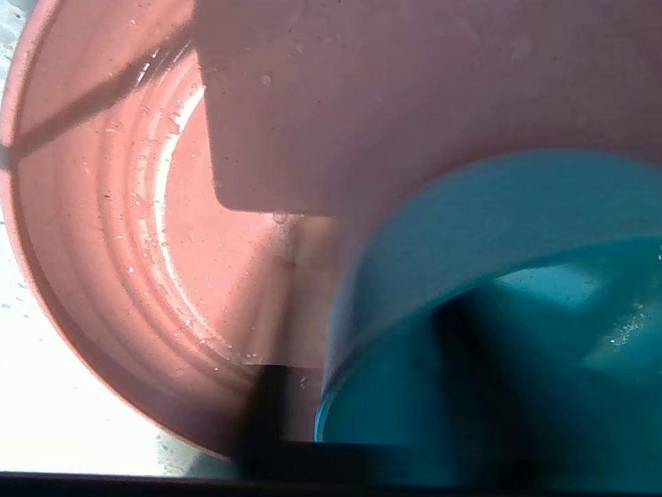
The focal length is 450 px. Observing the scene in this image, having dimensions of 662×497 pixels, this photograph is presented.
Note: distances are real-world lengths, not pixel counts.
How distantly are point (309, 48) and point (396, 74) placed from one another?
0.023m

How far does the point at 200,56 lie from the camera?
0.107 metres

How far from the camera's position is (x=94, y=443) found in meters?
0.198

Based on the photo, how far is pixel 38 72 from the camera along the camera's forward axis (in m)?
0.098

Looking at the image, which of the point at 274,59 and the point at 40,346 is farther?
the point at 40,346

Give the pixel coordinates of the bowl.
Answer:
(539, 290)

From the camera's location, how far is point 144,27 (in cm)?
10.0

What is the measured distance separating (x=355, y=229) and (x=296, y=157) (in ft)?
0.090

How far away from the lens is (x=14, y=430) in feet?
0.626

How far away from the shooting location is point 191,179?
123 mm

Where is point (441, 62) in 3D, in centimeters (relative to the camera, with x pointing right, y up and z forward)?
(2.7, 4.6, 11.2)

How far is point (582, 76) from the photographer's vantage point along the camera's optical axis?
4.52 inches

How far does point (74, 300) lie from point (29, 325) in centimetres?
4.4

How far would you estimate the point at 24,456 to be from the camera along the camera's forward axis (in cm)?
20.2

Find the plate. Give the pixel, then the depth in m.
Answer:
(139,227), 0.128 m

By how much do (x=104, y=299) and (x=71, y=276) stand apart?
0.012 m

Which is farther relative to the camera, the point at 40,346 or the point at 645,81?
the point at 40,346

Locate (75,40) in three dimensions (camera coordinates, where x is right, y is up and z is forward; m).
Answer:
(-0.056, 0.046, 0.097)
